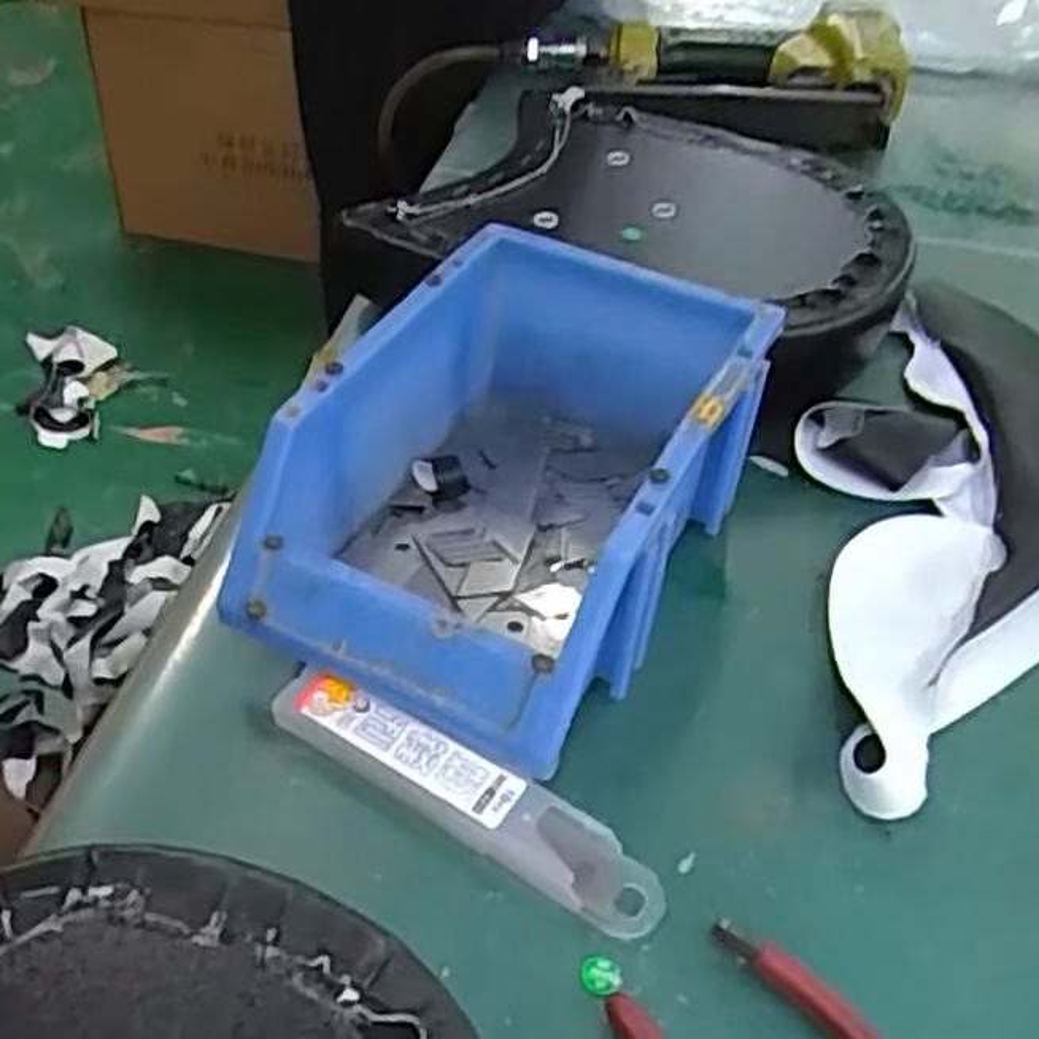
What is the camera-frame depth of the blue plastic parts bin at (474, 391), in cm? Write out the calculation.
Opposite edges: (616, 259), (385, 700)
True size parallel to the image plane ≈ 17.0 cm
Size in pixels = √((616 − 385)² + (700 − 259)²) = 498 px
Focal length ≈ 1130 px
Distance = focal length × true size / size in pixels = 1130 × 17.0 / 498 = 38.6 cm
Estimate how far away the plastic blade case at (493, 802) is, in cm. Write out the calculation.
Opposite edges: (291, 679), (663, 917)
True size parallel to the image plane ≈ 13.0 cm
Size in pixels = √((663 − 291)² + (917 − 679)²) = 442 px
Distance = focal length × true size / size in pixels = 1130 × 13.0 / 442 = 33.2 cm
